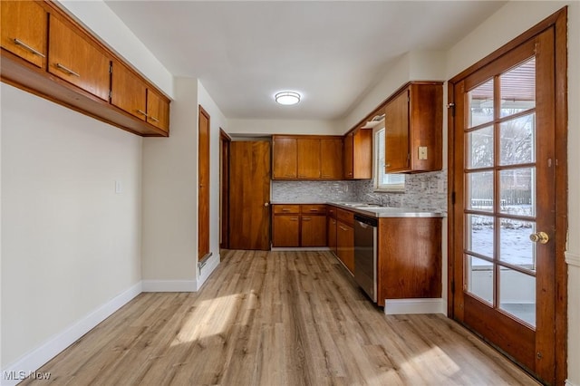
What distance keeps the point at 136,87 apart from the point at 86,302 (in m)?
1.83

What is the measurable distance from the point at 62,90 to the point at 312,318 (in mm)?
2469

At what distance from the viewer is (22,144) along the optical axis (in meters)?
1.56

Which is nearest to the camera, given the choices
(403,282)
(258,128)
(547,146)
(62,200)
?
(547,146)

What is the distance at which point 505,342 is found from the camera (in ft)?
5.97

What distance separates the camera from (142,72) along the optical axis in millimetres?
2342

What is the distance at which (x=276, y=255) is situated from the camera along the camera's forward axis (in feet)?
15.2

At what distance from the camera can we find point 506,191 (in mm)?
1834

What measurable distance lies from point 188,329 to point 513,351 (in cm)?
236

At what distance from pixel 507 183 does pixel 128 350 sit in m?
2.90

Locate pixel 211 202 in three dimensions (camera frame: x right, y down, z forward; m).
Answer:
(-1.13, 0.14, 3.79)

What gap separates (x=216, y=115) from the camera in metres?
4.05

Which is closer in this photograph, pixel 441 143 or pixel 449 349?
pixel 449 349

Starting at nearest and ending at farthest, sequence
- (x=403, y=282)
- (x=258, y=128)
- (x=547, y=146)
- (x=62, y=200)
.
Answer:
1. (x=547, y=146)
2. (x=62, y=200)
3. (x=403, y=282)
4. (x=258, y=128)

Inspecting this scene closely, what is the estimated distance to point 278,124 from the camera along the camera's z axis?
497 cm

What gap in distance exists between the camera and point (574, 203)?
4.57 feet

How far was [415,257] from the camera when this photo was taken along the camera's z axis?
8.07 feet

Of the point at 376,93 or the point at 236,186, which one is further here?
the point at 236,186

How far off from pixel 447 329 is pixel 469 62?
2207 mm

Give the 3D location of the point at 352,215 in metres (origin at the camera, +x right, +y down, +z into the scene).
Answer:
(0.77, 0.28, 3.26)

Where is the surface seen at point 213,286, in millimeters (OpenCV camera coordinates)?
(-914, 1120, 3143)

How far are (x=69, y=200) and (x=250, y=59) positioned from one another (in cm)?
195
